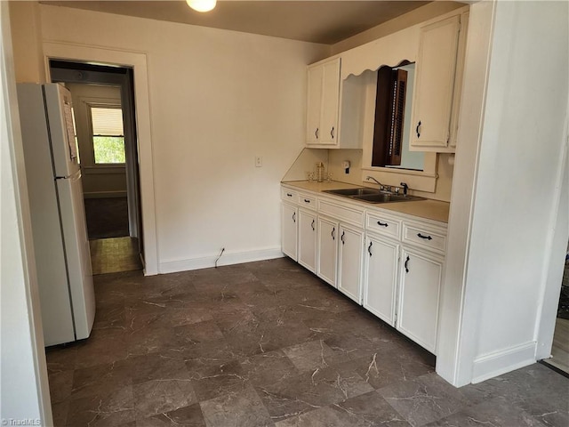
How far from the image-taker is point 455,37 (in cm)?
227

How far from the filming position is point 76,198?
240 centimetres

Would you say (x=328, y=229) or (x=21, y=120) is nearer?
(x=21, y=120)

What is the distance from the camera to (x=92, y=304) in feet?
8.97

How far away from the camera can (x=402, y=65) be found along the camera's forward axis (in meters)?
3.08

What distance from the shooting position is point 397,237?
8.09 ft

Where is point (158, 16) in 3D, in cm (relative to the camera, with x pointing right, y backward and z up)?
(-112, -325, 175)

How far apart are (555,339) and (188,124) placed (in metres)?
3.52

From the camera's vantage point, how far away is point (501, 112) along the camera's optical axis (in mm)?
1830

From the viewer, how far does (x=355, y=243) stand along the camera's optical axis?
293 centimetres

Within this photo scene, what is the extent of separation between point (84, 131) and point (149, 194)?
232 inches

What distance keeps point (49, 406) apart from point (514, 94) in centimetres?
250

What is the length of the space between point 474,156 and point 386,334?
1.41 metres

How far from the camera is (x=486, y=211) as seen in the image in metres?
1.91

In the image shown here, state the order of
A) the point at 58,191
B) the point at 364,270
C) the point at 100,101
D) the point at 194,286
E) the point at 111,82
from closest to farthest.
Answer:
the point at 58,191, the point at 364,270, the point at 194,286, the point at 111,82, the point at 100,101

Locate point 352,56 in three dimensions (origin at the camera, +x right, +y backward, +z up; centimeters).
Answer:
(62, -331, 142)

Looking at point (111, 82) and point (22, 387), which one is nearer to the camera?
point (22, 387)

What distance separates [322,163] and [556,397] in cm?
301

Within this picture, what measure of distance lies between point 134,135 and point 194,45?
1.40 m

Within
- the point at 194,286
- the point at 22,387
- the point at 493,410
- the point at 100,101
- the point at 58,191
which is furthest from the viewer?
the point at 100,101

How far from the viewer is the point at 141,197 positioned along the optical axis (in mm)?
3576

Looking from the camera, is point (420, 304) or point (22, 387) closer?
point (22, 387)

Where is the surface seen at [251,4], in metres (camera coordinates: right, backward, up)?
(-0.27, -2.92, 1.67)
